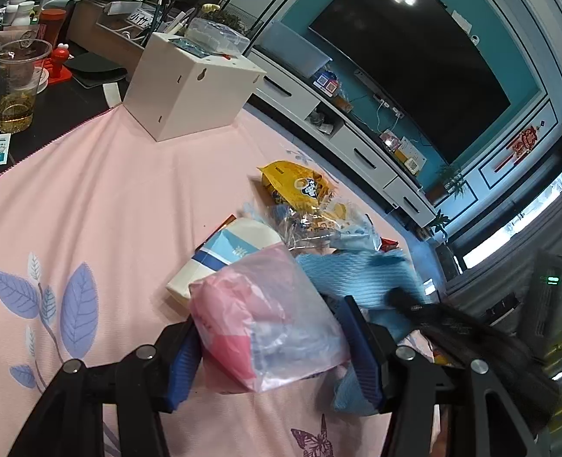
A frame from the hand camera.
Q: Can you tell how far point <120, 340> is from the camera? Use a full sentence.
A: In this image, the depth of point <120, 340> is roughly 0.156 metres.
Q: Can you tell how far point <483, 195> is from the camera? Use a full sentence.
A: In this image, the depth of point <483, 195> is roughly 2.264 metres.
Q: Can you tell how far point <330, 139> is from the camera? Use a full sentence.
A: In this image, the depth of point <330, 139> is roughly 1.914 metres.
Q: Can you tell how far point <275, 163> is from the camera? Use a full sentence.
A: In this image, the depth of point <275, 163> is roughly 0.381 metres.
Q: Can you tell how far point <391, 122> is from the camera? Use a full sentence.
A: In this image, the depth of point <391, 122> is roughly 1.989 metres.
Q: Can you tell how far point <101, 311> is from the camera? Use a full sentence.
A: In this image, the depth of point <101, 311> is roughly 0.158 metres.
